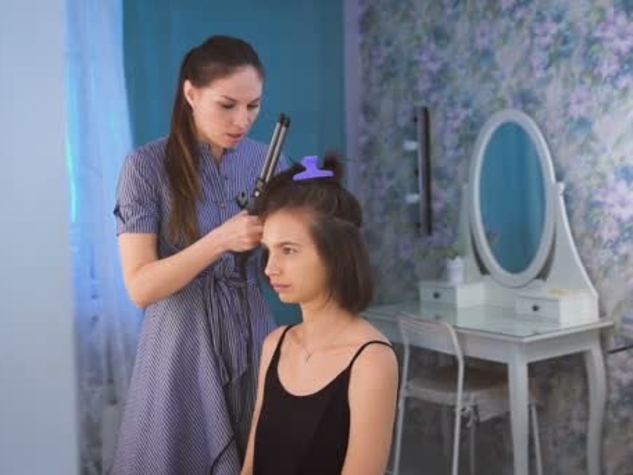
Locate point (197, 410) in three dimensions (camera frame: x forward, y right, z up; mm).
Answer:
(1322, -190, -277)

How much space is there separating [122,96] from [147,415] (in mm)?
1785

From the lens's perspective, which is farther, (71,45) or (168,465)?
(71,45)

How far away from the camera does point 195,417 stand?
1.32 m

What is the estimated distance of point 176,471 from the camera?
1.31 meters

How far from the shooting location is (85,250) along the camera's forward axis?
2.88m

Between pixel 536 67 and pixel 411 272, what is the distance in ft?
3.55

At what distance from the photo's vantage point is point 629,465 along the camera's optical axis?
9.22ft

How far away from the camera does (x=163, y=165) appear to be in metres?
1.36

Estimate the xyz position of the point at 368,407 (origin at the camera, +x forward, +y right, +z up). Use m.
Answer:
(1.13, 0.07, -0.23)

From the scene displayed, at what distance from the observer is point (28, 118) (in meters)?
0.79

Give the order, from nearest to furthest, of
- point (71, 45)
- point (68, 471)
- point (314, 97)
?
1. point (68, 471)
2. point (71, 45)
3. point (314, 97)

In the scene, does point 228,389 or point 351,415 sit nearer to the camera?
point 351,415

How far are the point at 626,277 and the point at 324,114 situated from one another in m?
1.48

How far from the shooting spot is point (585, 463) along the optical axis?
297 cm

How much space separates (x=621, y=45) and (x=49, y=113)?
2.34 metres

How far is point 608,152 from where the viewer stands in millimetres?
2777

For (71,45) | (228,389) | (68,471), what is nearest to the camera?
(68,471)

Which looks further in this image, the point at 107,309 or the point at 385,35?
the point at 385,35

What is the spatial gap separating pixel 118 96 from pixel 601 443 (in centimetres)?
206

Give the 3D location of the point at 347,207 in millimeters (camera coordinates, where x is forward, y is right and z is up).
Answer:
(1212, 46, 44)

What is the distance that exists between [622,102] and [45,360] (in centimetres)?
237

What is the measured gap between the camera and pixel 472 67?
3246mm
